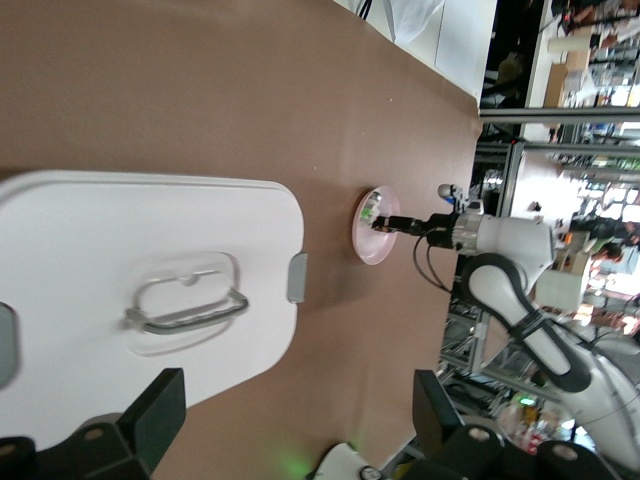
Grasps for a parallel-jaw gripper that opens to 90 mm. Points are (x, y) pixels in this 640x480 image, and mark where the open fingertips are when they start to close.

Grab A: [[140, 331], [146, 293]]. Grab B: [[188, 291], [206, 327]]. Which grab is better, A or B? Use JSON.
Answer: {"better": "B", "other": "off_balance"}

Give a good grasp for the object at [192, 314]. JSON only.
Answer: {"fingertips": [[188, 336], [194, 286]]}

